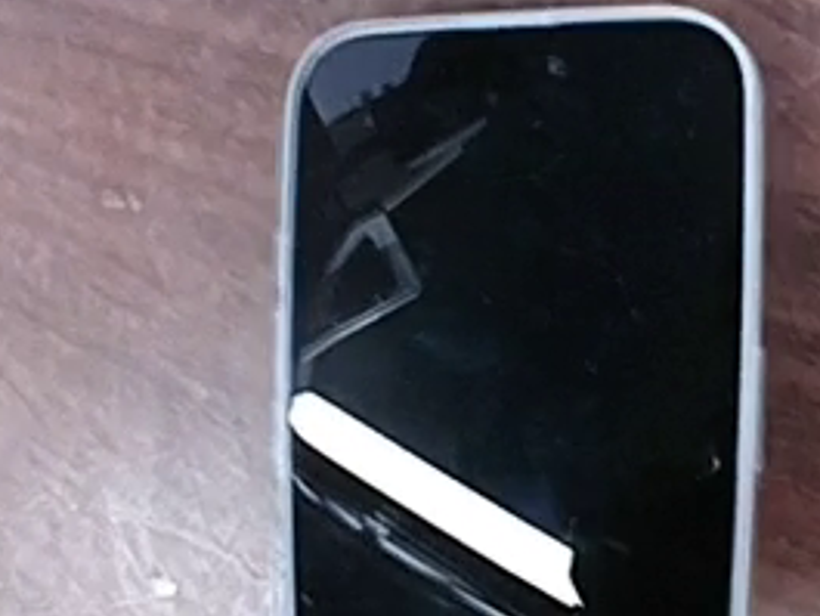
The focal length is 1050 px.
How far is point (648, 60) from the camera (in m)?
0.15
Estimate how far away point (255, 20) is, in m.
0.18
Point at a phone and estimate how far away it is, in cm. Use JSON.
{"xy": [524, 227], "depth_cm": 15.1}
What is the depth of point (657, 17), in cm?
14.8
